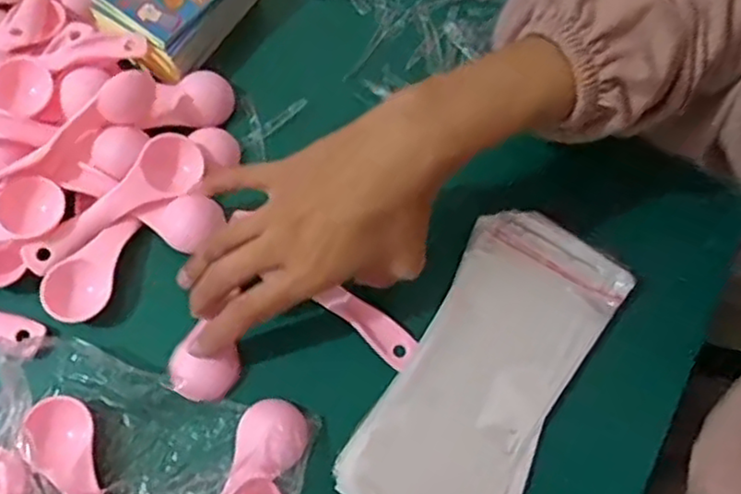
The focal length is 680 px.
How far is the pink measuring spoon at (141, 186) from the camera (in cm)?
39.0
